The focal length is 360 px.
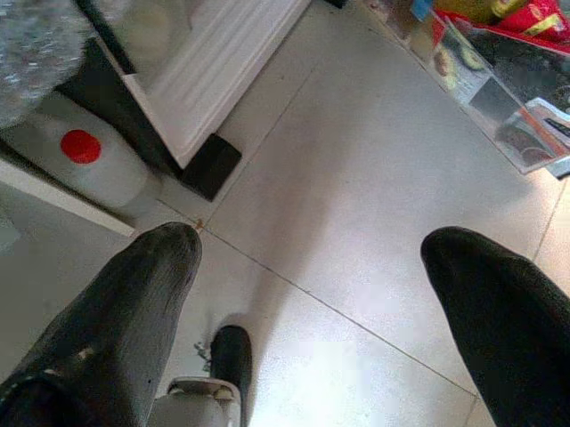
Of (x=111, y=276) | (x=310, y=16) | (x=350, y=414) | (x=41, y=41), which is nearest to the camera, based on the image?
(x=111, y=276)

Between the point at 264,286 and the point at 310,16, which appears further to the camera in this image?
the point at 310,16

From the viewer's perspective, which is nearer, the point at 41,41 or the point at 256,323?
the point at 41,41

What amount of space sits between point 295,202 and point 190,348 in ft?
1.027

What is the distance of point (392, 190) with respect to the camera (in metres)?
0.685

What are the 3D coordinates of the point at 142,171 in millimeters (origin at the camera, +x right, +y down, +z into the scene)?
(-212, -59, 535)

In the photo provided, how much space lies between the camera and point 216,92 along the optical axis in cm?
61.0

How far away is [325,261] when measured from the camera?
64.9 cm

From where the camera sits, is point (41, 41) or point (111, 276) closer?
point (111, 276)

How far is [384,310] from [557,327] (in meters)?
0.615

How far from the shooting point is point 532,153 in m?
0.673

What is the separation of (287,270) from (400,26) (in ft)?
1.780

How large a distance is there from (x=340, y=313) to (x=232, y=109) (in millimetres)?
430

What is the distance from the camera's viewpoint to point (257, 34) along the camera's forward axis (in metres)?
0.643

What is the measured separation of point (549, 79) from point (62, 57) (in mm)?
641

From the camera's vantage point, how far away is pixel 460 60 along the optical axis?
65.7cm

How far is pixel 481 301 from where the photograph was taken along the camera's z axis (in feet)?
0.255

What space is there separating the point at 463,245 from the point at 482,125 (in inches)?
29.41

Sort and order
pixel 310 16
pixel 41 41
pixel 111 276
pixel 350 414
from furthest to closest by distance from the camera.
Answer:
pixel 310 16, pixel 350 414, pixel 41 41, pixel 111 276

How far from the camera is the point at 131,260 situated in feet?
0.243

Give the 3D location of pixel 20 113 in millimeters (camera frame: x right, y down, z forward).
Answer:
(-155, -57, 209)

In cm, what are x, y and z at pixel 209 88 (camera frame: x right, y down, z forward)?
(-12.8, -20.8, 61.0)

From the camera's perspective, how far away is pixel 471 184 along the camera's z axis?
692 millimetres
